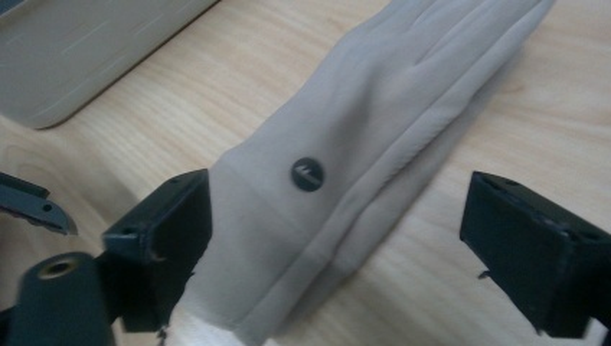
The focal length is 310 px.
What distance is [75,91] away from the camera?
0.746 feet

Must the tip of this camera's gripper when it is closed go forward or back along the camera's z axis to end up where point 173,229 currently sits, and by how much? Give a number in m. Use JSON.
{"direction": "back", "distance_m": 0.041}

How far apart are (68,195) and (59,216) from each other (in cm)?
8.1

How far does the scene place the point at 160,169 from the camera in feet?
0.643

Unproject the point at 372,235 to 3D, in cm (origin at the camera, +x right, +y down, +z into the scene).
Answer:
(3.2, 2.9, 14.8)

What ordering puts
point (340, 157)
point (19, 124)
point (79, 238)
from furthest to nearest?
1. point (19, 124)
2. point (79, 238)
3. point (340, 157)

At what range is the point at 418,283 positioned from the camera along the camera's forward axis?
13.6cm

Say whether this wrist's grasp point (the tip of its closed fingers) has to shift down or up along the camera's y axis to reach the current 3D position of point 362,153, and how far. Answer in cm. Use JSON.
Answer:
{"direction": "up", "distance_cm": 1.9}

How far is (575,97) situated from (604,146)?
0.104 ft

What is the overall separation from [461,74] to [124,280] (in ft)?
0.592

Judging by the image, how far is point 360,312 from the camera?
0.445 ft

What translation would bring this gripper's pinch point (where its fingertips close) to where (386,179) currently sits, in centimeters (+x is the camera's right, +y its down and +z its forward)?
(3.2, -0.5, 4.3)

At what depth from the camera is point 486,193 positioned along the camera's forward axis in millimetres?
85

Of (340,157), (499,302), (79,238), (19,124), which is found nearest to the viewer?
(499,302)

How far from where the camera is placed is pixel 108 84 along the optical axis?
24.3cm

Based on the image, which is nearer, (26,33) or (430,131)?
(430,131)

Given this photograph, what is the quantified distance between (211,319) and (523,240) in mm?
122

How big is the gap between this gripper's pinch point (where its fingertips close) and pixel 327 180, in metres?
0.043

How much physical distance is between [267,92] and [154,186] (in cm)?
9.3

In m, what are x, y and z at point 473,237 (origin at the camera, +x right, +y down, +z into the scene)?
(0.050, 0.019, 0.091)

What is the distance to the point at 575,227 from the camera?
63mm

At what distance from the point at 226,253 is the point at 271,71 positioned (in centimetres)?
13.4

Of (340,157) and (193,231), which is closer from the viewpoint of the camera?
(193,231)

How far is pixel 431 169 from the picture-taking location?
6.26 inches

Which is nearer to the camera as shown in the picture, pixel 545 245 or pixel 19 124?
pixel 545 245

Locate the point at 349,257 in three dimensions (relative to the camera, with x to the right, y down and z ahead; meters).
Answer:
(0.021, 0.039, 0.146)

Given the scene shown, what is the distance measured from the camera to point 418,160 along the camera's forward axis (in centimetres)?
16.0
